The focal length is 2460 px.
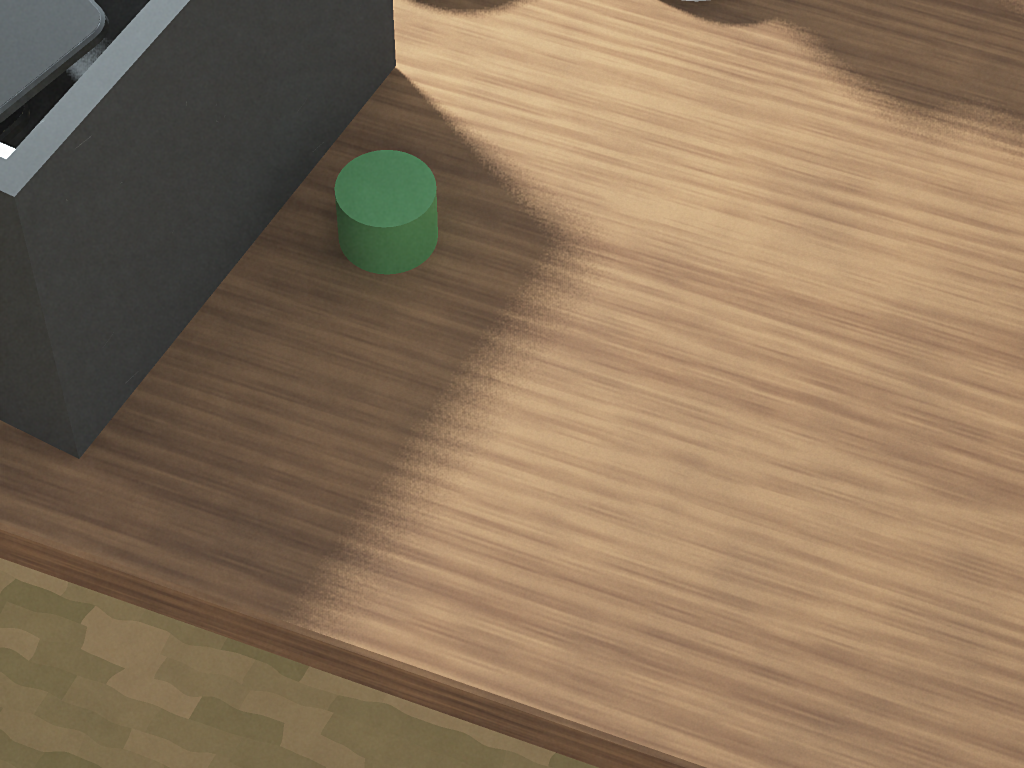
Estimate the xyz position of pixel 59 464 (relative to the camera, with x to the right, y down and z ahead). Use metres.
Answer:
(-0.191, 0.034, 1.037)

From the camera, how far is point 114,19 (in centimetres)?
118.4

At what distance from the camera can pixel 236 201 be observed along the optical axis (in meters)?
1.07

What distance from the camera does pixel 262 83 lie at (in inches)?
41.26

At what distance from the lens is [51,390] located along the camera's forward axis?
100.3cm

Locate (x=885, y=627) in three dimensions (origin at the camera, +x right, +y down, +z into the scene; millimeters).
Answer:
(150, 98, 992)

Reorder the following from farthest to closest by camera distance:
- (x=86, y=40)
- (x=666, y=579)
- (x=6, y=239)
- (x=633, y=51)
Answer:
(x=633, y=51)
(x=86, y=40)
(x=666, y=579)
(x=6, y=239)

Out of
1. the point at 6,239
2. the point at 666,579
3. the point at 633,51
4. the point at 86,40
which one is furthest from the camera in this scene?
the point at 633,51

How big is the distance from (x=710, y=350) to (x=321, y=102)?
0.21 m

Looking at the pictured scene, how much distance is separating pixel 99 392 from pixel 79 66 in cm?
20.9

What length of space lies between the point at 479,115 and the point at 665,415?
190 mm

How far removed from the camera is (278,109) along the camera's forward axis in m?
1.07

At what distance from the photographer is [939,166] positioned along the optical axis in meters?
1.14

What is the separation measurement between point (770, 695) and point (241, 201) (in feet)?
1.04

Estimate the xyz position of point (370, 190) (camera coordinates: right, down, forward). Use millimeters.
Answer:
(-62, -85, 1084)

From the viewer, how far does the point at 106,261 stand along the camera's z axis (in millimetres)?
986

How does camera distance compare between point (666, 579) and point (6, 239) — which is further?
point (666, 579)

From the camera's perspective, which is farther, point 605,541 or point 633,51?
point 633,51

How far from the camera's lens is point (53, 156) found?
35.96 inches

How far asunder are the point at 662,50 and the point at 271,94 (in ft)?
0.70

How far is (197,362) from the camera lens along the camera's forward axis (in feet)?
3.51

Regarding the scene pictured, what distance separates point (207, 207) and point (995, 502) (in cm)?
35.5
